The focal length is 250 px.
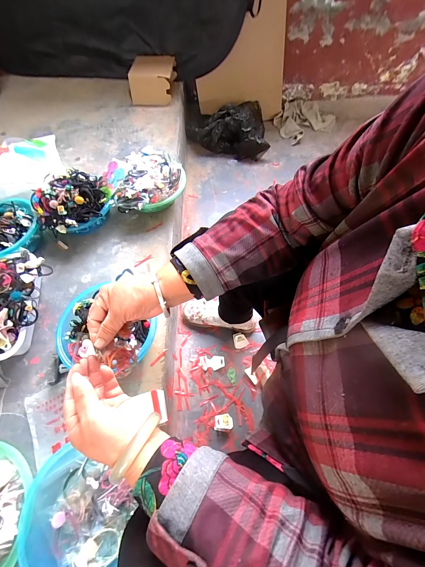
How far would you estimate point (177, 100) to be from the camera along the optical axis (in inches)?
46.69

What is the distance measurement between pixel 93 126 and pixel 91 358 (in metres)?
1.163

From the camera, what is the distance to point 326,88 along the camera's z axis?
1397mm

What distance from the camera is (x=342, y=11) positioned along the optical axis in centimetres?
113.4

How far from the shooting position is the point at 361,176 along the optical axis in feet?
0.773

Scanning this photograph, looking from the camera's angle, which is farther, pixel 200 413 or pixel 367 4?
pixel 367 4

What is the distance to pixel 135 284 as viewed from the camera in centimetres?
70.7

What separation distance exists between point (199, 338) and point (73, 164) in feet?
2.809

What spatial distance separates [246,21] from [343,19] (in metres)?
0.475

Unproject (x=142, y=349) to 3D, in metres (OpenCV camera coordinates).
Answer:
(-0.156, 0.145, 0.537)

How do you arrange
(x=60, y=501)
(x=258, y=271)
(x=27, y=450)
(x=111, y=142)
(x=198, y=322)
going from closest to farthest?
1. (x=258, y=271)
2. (x=60, y=501)
3. (x=27, y=450)
4. (x=198, y=322)
5. (x=111, y=142)

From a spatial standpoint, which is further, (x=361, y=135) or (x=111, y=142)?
(x=111, y=142)

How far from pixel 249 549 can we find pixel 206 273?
10.45 inches

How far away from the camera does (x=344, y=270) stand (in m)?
0.239

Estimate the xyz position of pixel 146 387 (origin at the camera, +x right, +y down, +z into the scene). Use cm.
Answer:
(-15.4, 23.9, 56.3)

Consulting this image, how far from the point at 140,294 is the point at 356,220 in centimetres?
25.1

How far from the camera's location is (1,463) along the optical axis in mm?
451

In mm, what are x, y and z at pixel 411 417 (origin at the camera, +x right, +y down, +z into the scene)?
(119, 80, 155)

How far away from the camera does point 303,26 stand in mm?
1166

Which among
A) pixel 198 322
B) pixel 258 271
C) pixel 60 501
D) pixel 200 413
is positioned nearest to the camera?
pixel 258 271

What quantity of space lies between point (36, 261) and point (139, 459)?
569 mm

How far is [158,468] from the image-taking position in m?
0.238

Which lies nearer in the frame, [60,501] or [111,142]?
[60,501]
